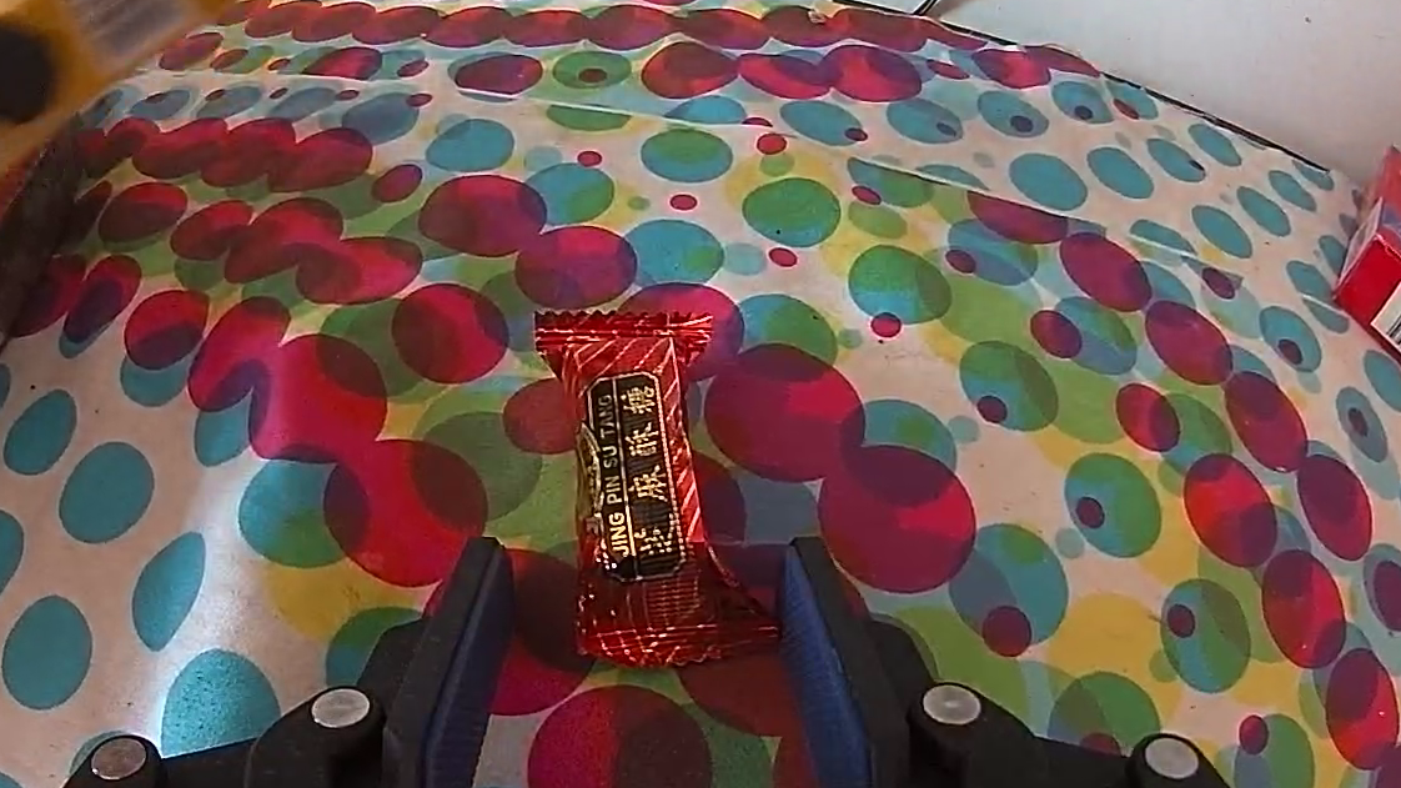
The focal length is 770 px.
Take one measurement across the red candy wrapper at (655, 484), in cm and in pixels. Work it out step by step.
True size ≈ 6.2 cm
Edge pixels: (633, 312), (680, 666)
Size in the image = √((680 - 633)² + (666 - 312)²) = 357 px
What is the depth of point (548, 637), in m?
0.12
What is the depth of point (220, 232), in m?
0.19
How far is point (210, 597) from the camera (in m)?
0.12
